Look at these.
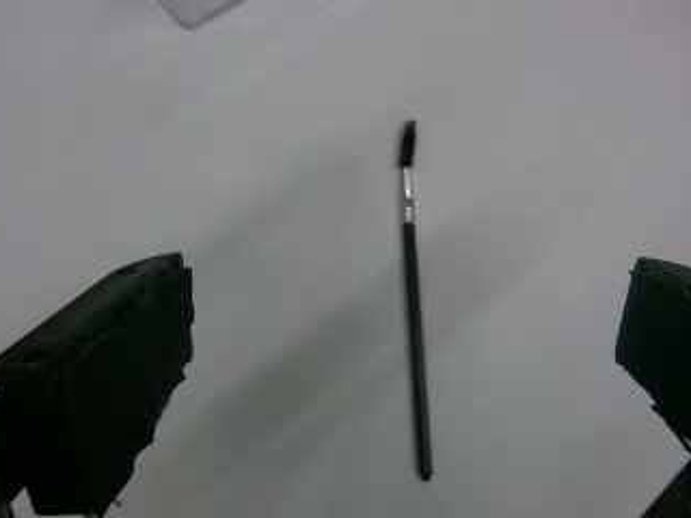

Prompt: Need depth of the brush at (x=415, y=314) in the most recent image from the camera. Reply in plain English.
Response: Close to 217 mm.

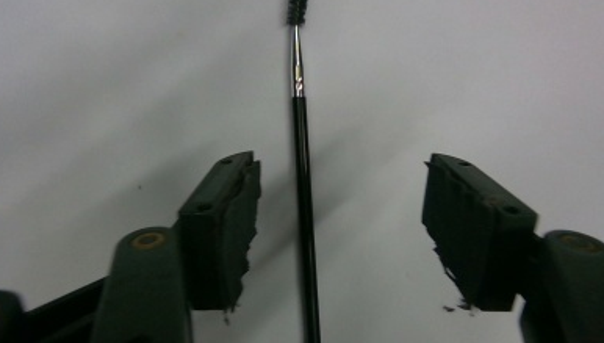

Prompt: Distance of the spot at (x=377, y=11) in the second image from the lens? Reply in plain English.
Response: It's roughly 147 mm from the lens.

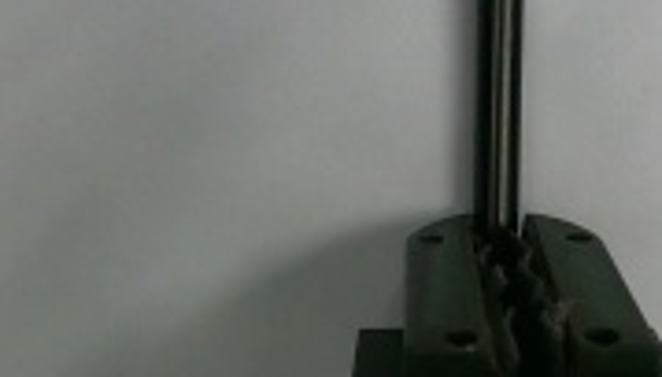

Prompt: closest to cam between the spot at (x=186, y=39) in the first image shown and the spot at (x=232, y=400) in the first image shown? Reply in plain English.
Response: The spot at (x=232, y=400) in the first image shown is closer.

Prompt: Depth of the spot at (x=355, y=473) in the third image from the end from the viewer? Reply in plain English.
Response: Maybe 199 mm.

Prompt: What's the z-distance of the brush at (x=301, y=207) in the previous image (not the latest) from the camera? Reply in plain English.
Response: I'd say 141 mm.

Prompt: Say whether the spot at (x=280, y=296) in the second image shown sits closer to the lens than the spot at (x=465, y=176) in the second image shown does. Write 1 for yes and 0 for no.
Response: 0

